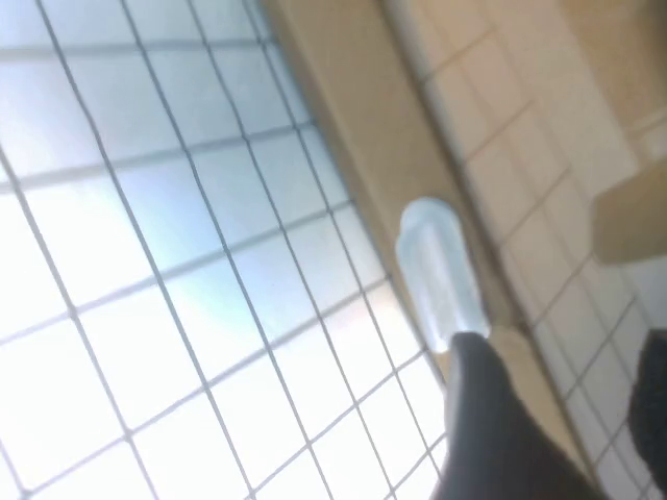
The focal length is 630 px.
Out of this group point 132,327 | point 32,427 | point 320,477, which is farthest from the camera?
point 320,477

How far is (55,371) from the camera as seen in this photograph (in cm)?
22.9

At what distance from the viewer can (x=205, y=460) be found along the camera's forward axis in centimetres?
26.3

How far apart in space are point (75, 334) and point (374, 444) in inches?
6.75

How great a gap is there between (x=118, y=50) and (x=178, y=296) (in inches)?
4.53

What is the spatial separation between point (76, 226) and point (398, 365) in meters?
0.201

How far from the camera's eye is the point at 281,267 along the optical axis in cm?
32.5

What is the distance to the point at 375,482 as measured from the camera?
330mm

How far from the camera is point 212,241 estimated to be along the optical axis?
11.67 inches

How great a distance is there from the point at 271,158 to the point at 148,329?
12.4 cm

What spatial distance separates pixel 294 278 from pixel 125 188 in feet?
0.326

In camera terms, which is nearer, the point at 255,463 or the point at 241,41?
the point at 255,463

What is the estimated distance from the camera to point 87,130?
265 millimetres

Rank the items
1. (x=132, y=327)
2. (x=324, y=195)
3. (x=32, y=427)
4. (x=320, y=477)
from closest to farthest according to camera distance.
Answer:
(x=32, y=427)
(x=132, y=327)
(x=320, y=477)
(x=324, y=195)

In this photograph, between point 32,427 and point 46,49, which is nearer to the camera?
point 32,427

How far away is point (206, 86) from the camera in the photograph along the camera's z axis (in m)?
0.320

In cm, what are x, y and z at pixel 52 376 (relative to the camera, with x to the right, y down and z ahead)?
(-9.8, 4.3, 22.8)

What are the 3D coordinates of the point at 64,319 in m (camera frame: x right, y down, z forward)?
(-0.097, 0.023, 0.237)

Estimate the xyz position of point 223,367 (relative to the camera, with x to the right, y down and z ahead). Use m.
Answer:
(-0.045, 0.049, 0.282)

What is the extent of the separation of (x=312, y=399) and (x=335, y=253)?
0.086m

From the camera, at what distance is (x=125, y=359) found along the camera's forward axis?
0.818 feet

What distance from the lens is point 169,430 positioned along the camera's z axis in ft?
0.835

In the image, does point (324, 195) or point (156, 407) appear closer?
point (156, 407)
